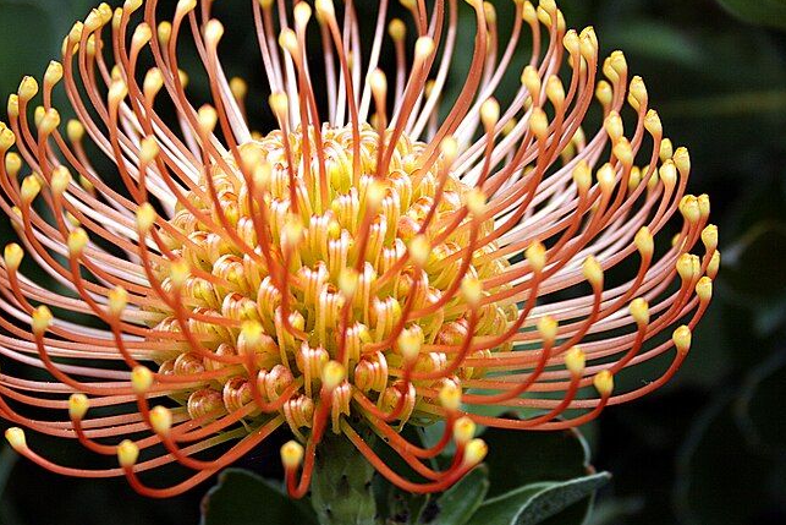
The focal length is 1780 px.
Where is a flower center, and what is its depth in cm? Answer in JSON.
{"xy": [334, 272], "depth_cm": 23.5}
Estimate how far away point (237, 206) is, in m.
0.25
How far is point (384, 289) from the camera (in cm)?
23.7
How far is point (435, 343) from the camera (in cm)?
23.6
